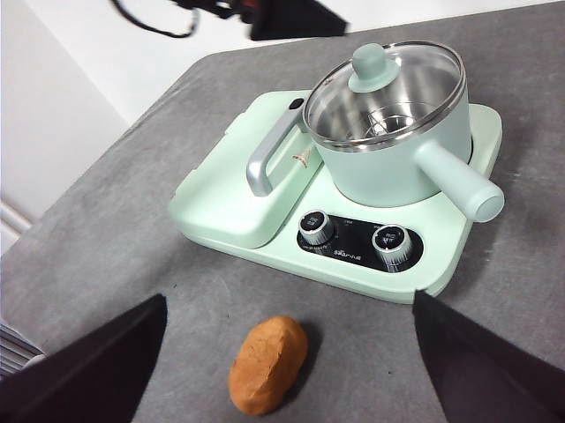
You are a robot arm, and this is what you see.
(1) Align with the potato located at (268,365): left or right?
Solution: left
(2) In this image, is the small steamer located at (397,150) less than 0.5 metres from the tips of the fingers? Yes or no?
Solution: yes
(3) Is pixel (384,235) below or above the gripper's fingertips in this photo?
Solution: above
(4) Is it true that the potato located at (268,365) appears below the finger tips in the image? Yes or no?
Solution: yes
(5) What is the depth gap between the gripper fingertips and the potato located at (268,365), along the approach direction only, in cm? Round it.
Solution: 18 centimetres
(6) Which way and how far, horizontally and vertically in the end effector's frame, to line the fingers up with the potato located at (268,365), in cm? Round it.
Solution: left 2 centimetres; down 19 centimetres
